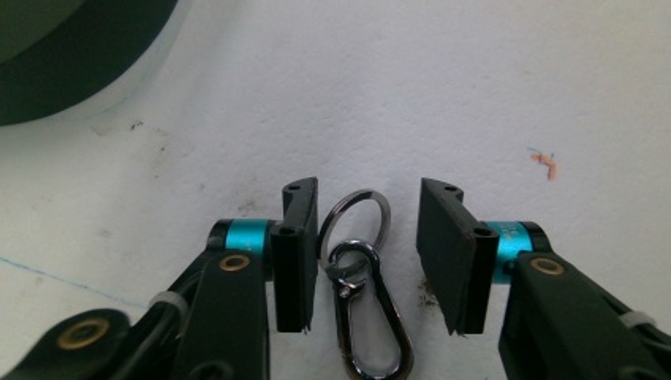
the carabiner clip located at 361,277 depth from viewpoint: 11.8 centimeters
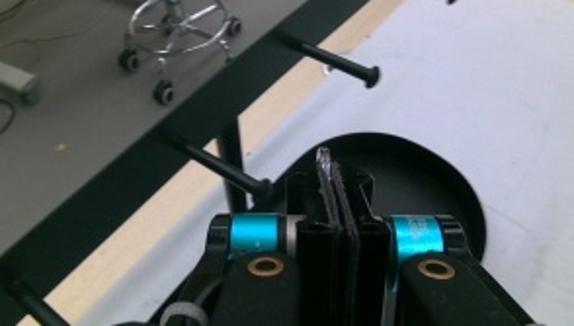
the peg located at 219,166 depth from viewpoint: 13.9 centimeters
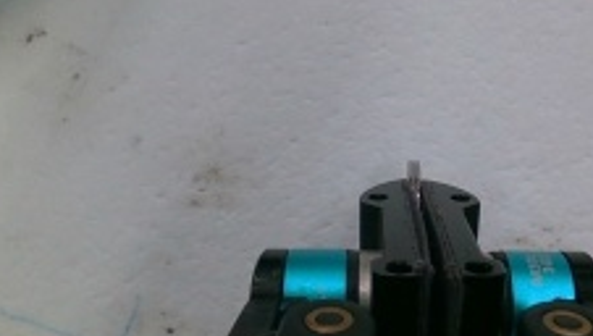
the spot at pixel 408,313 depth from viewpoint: 7.8 centimeters
